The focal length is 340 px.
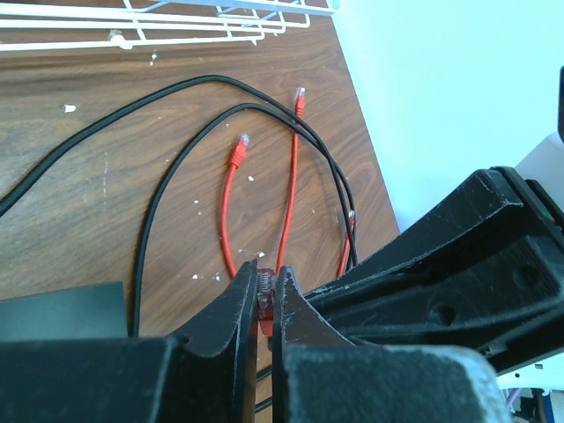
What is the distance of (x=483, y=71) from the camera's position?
58.6 cm

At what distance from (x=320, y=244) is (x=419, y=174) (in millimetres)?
356

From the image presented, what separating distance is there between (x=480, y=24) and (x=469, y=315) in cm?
61.2

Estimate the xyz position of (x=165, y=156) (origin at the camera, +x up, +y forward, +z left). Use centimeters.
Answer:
(5.0, 29.5, 10.5)

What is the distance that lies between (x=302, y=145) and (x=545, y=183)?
0.35 meters

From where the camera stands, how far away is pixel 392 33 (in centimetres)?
63.3

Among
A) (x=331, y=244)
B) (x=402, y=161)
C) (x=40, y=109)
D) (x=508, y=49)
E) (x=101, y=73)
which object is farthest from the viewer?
(x=402, y=161)

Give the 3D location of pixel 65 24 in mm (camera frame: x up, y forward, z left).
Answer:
(132, 235, 154)

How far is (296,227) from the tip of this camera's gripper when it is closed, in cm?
28.4

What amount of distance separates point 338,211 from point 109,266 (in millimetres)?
351

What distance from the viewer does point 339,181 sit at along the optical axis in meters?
0.52

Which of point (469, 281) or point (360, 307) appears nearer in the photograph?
point (469, 281)

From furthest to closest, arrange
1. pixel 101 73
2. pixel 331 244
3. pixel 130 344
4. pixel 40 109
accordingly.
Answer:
pixel 331 244, pixel 101 73, pixel 40 109, pixel 130 344

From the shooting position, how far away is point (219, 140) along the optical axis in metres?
0.35

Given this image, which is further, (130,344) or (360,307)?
(360,307)

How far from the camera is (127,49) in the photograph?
11.09 inches

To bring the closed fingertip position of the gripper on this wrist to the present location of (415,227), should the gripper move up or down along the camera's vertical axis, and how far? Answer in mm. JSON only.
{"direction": "up", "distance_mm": 18}

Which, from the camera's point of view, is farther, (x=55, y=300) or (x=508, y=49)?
(x=508, y=49)

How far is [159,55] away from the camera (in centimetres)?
30.7

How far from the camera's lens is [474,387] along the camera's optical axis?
0.03 meters

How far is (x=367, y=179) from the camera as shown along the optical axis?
629mm

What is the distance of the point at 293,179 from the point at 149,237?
212mm

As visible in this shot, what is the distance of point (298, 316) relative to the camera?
8.8 centimetres

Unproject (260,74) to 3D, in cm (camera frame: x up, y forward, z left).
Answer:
(17.2, 42.2, 3.4)

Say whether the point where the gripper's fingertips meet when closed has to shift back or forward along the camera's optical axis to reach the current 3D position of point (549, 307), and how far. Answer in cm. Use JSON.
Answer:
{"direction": "back", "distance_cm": 3.4}

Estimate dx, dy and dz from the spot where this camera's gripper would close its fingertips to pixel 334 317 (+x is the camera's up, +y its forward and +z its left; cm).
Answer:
(-2.3, 0.8, -2.9)

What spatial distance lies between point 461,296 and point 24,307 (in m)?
0.21
